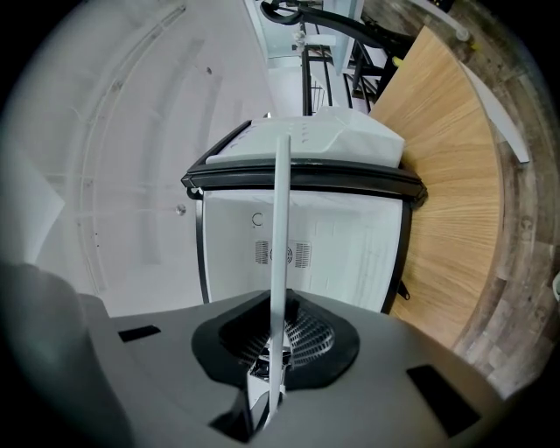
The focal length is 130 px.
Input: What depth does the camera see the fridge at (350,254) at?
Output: 41.2 cm
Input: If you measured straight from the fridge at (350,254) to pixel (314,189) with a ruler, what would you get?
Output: 30.4 cm
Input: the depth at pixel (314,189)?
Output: 22.6 cm
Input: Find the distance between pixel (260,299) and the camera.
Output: 8.5 cm
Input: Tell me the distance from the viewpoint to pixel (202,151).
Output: 260.2 cm
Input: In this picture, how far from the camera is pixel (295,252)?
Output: 45.0 cm
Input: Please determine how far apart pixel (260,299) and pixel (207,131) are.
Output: 385.9 cm
